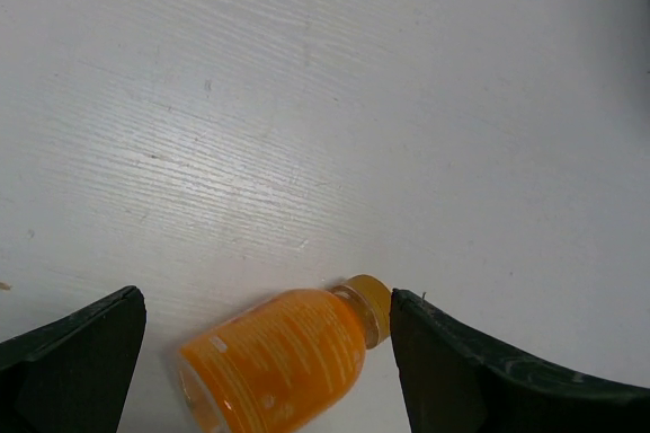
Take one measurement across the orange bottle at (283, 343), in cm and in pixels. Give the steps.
Physical size: about 6.3 cm
Opposite edges: (259, 304), (326, 409)
Apparent size = sqrt((326 - 259)^2 + (409 - 304)^2) = 125 px
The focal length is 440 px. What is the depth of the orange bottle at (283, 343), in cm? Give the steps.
Depth = focal length * physical size / apparent size = 440 * 6.3 / 125 = 22.2 cm
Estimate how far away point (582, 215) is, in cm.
33.2
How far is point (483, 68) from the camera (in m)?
0.306
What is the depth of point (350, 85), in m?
0.278
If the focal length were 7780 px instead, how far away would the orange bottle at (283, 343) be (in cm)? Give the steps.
Depth = focal length * physical size / apparent size = 7780 * 6.3 / 125 = 392.1 cm
